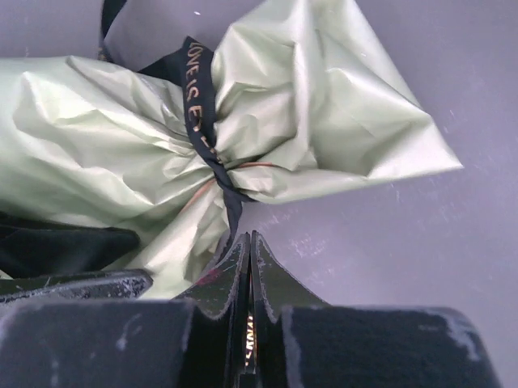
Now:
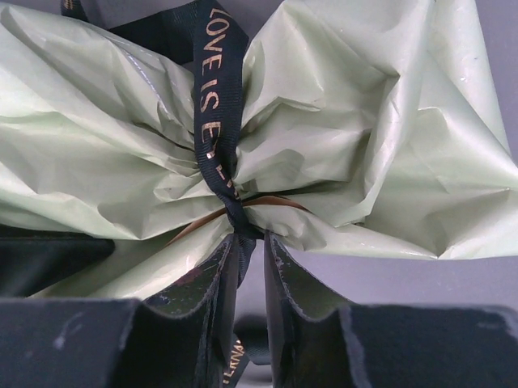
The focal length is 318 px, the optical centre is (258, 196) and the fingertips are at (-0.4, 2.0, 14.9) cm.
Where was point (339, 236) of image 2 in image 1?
[296, 179]
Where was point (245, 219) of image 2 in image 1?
[230, 182]
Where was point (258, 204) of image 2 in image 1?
[238, 169]
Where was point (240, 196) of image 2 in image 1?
[224, 163]
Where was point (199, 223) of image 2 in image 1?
[199, 193]
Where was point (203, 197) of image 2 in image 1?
[199, 170]
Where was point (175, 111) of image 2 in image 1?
[173, 111]
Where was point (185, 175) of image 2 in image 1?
[184, 155]
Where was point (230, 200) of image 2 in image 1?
[215, 165]
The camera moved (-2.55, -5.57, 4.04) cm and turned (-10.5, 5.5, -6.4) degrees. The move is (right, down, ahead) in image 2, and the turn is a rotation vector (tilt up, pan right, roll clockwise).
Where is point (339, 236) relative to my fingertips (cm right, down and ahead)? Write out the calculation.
In image 1: (296, 179)
Lens distortion: small
Corrected for the turn = (296, 179) rotated by (10.5, -5.5, 6.4) degrees = (271, 122)
Shift in y = 122 - 236 = -114 px
Pixels from centre = 122 - 196 = -74 px
Depth = (focal length * move down - pixels from centre * move ahead) / shift = (318 * (-5.57) - (-74) * 4.04) / (-114) = (-1771.26 - (-298.96)) / (-114) = -1472.3 / (-114) = 12.9 cm
Right of the camera = (x - centre x) * depth / focal length = (339 - 258) * 12.9 / 318 = 3.3 cm
Down from the camera = (y - centre y) * depth / focal length = (236 - 196) * 12.9 / 318 = 1.6 cm
From the fingertips = (right, down, depth) - fingertips = (3.3, 1.6, 12.9) - (-0.4, 2.0, 14.9) = (3.7, -0.4, -2.0) cm
Would the fingertips close on that exact spot? no
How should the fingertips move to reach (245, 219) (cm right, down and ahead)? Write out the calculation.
In image 1: (230, 182)
Lens distortion: small
Corrected for the turn = (230, 182) rotated by (10.5, -5.5, 6.4) degrees = (203, 117)
Shift in y = 117 - 219 = -102 px
Pixels from centre = 117 - 196 = -79 px
Depth = (focal length * move down - pixels from centre * move ahead) / shift = (318 * (-5.57) - (-79) * 4.04) / (-102) = (-1771.26 - (-319.16)) / (-102) = -1452.1 / (-102) = 14.2 cm
Right of the camera = (x - centre x) * depth / focal length = (245 - 258) * 14.2 / 318 = -0.6 cm
Down from the camera = (y - centre y) * depth / focal length = (219 - 196) * 14.2 / 318 = 1.0 cm
From the fingertips = (right, down, depth) - fingertips = (-0.6, 1.0, 14.2) - (-0.4, 2.0, 14.9) = (-0.2, -1.0, -0.7) cm
Would the fingertips close on that exact spot? maybe
